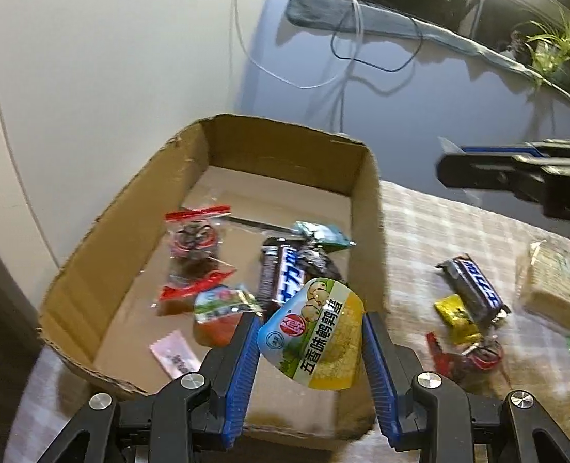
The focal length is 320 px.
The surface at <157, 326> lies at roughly 7.4 inches from the camera.
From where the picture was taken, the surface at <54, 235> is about 7.2 inches away.
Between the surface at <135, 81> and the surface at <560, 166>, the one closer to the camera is the surface at <560, 166>.
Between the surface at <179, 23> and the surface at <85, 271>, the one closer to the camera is the surface at <85, 271>.
